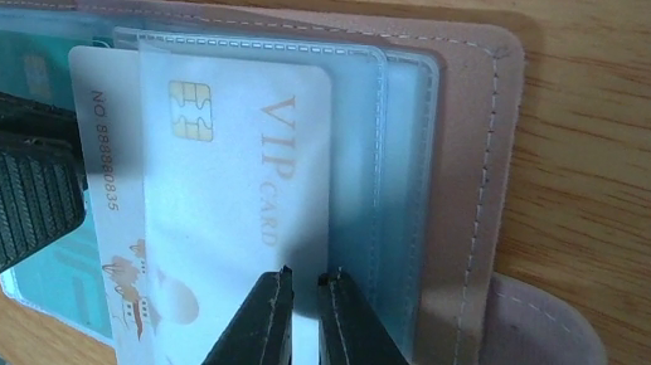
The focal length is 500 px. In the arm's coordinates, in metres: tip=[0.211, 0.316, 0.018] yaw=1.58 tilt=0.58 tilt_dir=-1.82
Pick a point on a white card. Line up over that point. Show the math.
White card: at (102, 72)
Where the gripper would land: (305, 297)
Gap right in the image ≈ -0.042 m
Gap up in the image ≈ 0.041 m
Image right, in the arm's axes = (cos(yaw), sin(yaw)) = (cos(1.58), sin(1.58)) = (-0.009, 1.000)
Image up, in the arm's axes = (-sin(yaw), cos(yaw)) = (-1.000, -0.009)
Move = gap right * image right + gap up * image up = -0.042 * (-0.009, 1.000) + 0.041 * (-1.000, -0.009) = (-0.041, -0.042) m
New position = tip + move = (0.211, 0.316) + (-0.041, -0.042) = (0.170, 0.274) m
Distance to move = sqrt((-0.041)^2 + (-0.042)^2) = 0.059 m
Already lined up (within 0.02 m)? 0.059 >= 0.02, so no
